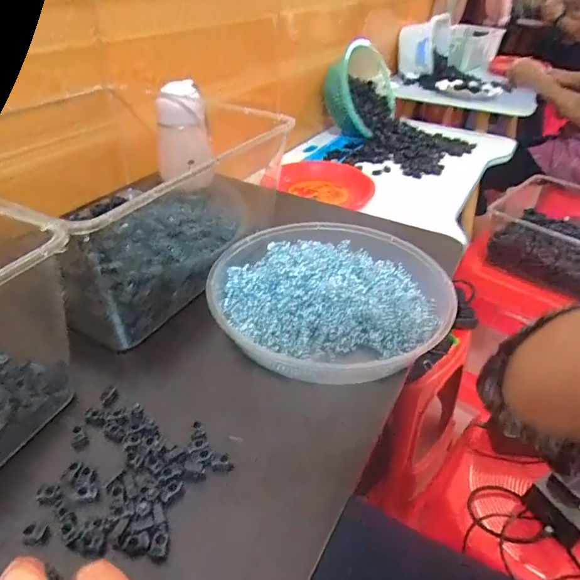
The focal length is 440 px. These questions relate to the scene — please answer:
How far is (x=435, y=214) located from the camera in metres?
1.161

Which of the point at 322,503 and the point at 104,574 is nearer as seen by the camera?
the point at 104,574

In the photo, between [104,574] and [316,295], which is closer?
[104,574]

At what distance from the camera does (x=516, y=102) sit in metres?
1.438

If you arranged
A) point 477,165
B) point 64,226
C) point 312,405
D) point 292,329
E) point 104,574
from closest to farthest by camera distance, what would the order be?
point 104,574 < point 64,226 < point 312,405 < point 292,329 < point 477,165

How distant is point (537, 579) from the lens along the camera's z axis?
511 mm

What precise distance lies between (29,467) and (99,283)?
15.9 cm

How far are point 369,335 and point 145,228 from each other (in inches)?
9.42

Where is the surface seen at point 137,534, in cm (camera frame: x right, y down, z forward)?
(-9.3, 14.9, 26.9)

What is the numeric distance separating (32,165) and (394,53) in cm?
154.5

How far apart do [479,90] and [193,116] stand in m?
1.113

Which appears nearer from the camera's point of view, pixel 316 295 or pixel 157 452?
pixel 157 452

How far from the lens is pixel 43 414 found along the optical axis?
326mm

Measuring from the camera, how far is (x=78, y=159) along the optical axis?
0.625m

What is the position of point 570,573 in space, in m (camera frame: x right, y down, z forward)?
(0.326, 0.329, 0.512)

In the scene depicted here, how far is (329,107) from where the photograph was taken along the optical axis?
122.2cm

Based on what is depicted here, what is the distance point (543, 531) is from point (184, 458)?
474 millimetres

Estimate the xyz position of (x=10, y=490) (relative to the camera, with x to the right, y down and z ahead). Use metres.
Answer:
(-0.188, 0.135, 0.296)

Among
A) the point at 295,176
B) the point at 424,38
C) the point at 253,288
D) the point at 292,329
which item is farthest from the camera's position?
the point at 424,38

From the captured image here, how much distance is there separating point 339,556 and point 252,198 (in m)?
0.468

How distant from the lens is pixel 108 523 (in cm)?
27.4

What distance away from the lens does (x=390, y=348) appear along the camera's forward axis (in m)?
0.399

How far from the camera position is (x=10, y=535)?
0.272 meters
